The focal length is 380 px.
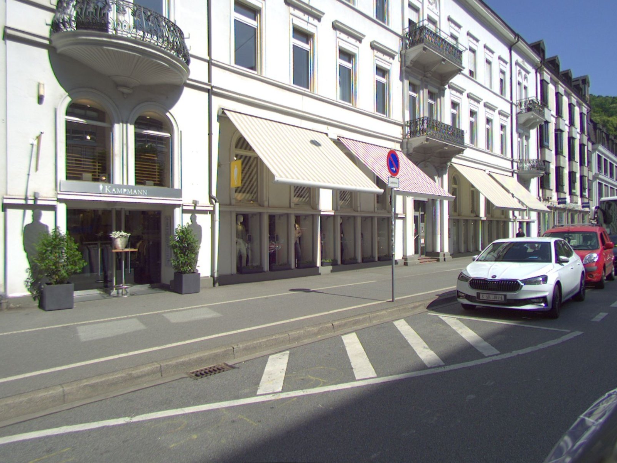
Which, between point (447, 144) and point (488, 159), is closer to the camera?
point (447, 144)

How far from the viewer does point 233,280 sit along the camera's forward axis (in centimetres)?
1116

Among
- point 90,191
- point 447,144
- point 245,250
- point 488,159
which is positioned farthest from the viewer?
point 488,159

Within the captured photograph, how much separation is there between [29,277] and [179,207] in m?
3.69

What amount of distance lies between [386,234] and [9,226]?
1385 centimetres

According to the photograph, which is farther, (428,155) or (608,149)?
(608,149)

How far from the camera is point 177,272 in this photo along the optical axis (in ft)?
32.0

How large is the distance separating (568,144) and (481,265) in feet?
123

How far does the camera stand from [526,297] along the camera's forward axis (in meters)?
7.10

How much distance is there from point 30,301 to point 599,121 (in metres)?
59.7

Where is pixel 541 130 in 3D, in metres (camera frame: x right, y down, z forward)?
(18.79, -7.83, 32.16)

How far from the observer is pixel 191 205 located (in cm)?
1018

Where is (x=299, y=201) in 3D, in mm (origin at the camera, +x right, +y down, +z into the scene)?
(-346, -1038, 13910)

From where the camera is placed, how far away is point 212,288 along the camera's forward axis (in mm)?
10285

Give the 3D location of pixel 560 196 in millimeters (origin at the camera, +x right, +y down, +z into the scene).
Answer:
(22434, -2997, 35660)

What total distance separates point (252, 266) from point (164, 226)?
287 cm

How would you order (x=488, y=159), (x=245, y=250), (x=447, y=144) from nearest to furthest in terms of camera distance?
(x=245, y=250)
(x=447, y=144)
(x=488, y=159)

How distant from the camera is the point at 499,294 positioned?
734 cm

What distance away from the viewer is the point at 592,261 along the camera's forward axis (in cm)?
1104

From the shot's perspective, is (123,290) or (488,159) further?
(488,159)

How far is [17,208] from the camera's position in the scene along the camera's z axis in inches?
296

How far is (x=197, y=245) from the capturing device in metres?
9.90

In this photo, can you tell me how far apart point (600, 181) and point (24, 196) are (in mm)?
56376
